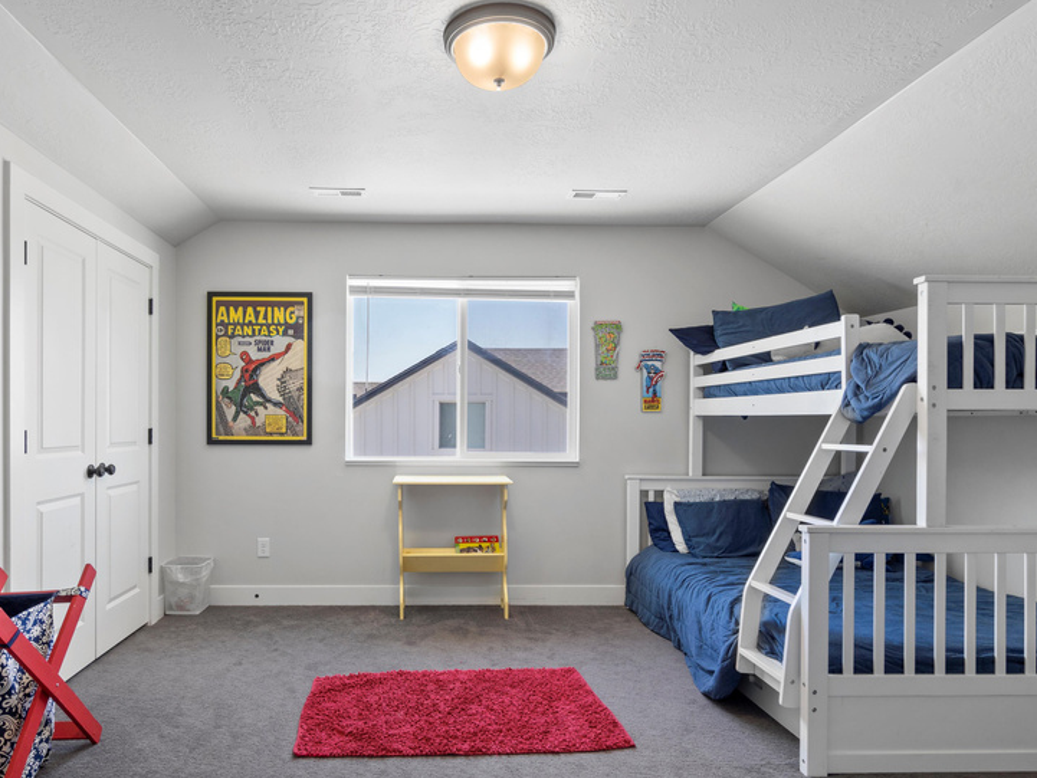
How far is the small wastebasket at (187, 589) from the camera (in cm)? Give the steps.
Opposite edges: (187, 556), (187, 614)
True size ≈ 33.1 cm
Apparent size = 614 − 556 = 58 px
Focal length ≈ 700 px
Distance from the camera = focal length × true size / apparent size = 700 × 33.1 / 58 = 399.5 cm
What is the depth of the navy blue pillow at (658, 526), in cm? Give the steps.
Opposite edges: (650, 500), (666, 552)
True size ≈ 31.6 cm
Apparent size = √((666 − 650)² + (552 − 500)²) = 54 px
Distance from the camera = focal length × true size / apparent size = 700 × 31.6 / 54 = 409.6 cm
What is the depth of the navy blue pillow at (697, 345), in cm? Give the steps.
Opposite edges: (679, 327), (724, 370)
True size ≈ 36.0 cm
Apparent size = √((724 − 679)² + (370 − 327)²) = 62 px
Distance from the camera = focal length × true size / apparent size = 700 × 36.0 / 62 = 406.5 cm
